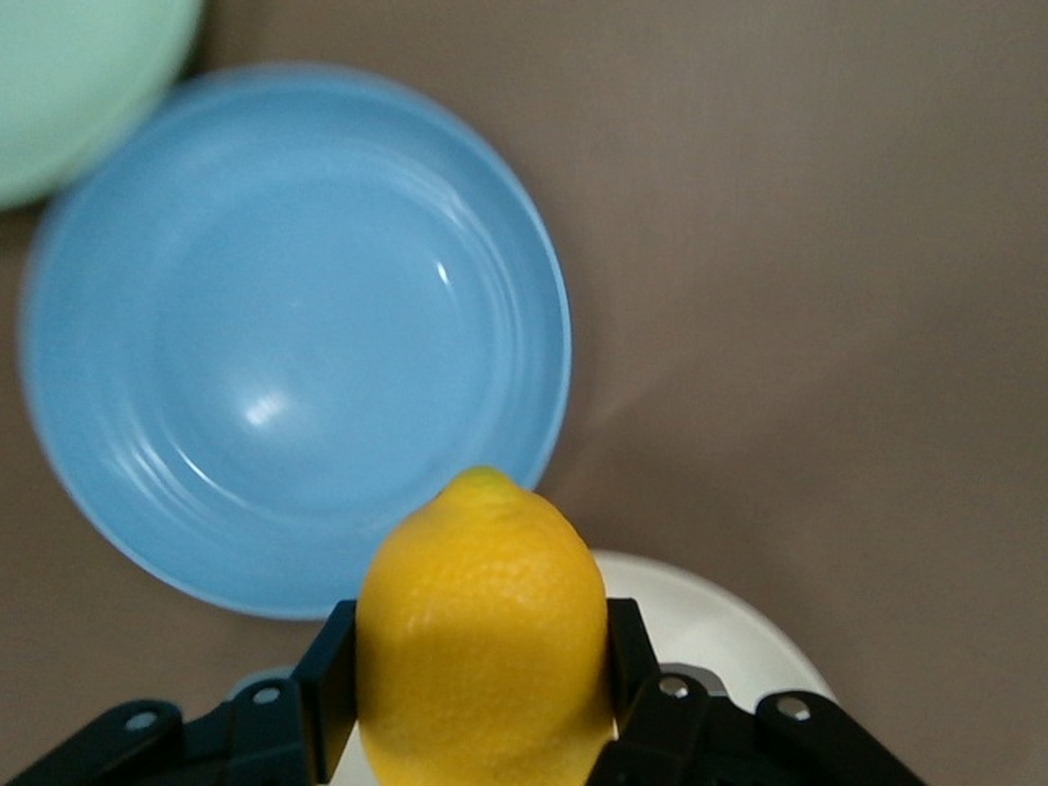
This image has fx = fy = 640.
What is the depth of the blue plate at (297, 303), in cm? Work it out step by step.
Real size ≈ 19.4 cm
Edge pixels: (57, 473), (520, 185)
Apparent size = √((520 - 57)² + (473 - 185)²) = 545 px
Distance = focal length × real size / apparent size = 640 × 19.4 / 545 = 22.8 cm
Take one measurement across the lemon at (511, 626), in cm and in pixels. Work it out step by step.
Real size ≈ 5.2 cm
Edge pixels: (357, 626), (605, 626)
Apparent size = 605 - 357 = 248 px
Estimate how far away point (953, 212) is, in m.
0.258
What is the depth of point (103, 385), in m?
0.231
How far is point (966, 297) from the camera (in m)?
0.259
